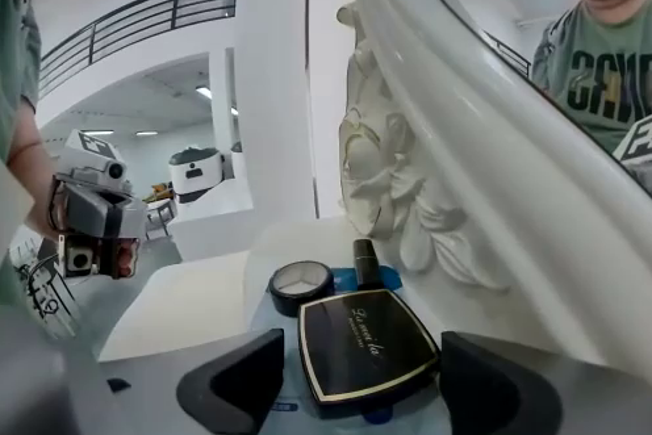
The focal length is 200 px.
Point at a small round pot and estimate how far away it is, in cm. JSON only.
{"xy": [300, 285], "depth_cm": 13.7}
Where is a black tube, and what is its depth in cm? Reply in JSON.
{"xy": [367, 258], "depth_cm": 17.1}
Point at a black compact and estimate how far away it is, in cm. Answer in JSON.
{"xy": [367, 351], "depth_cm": 9.9}
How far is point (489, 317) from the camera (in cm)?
8.4
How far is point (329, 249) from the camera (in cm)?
22.5
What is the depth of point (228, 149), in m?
2.15
